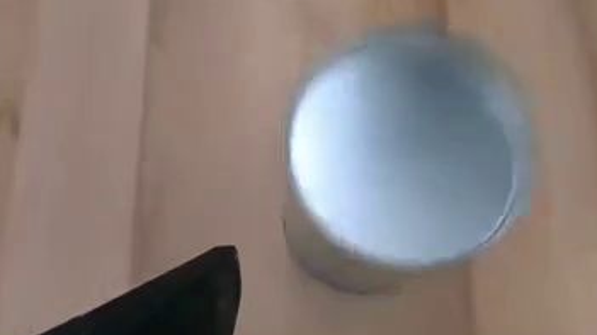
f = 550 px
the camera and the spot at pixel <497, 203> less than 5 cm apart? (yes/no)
No
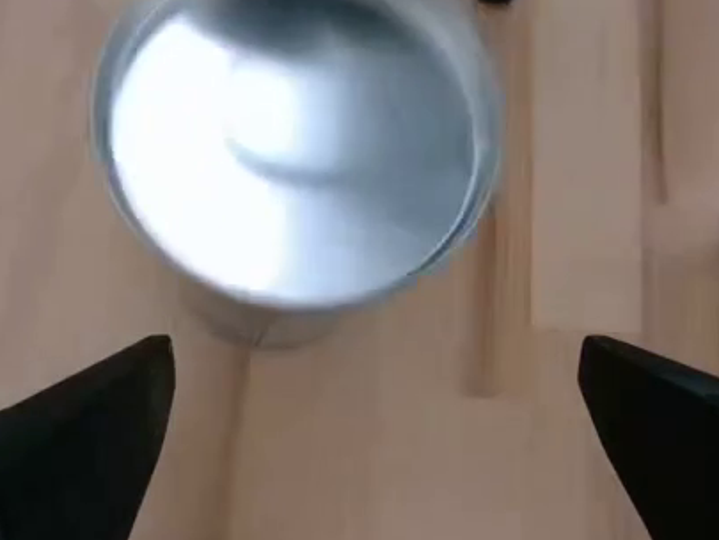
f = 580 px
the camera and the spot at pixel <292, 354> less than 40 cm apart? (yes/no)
Yes
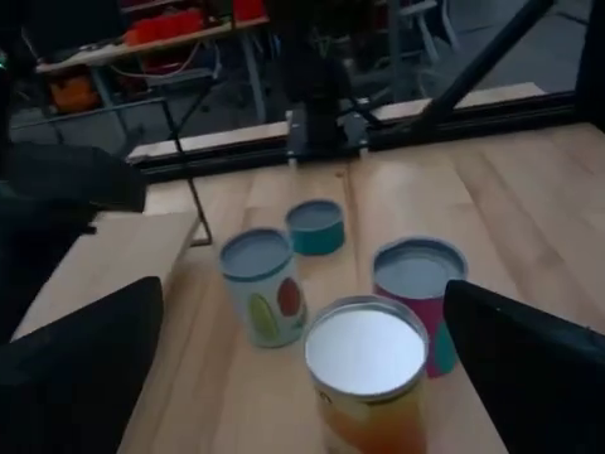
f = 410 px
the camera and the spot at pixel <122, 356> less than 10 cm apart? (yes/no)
Yes
